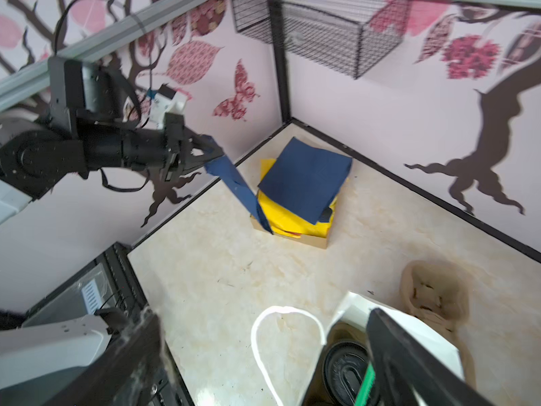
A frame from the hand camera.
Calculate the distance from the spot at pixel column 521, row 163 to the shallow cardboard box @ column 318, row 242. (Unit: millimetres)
approx. 434 millimetres
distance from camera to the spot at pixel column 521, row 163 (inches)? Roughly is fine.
approx. 19 inches
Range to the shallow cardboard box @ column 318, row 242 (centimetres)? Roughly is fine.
approx. 57 centimetres
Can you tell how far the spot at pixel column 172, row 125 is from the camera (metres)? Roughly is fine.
approx. 0.32 metres
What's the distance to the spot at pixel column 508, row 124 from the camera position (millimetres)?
approx. 449 millimetres
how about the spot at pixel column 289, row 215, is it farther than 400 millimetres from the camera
yep
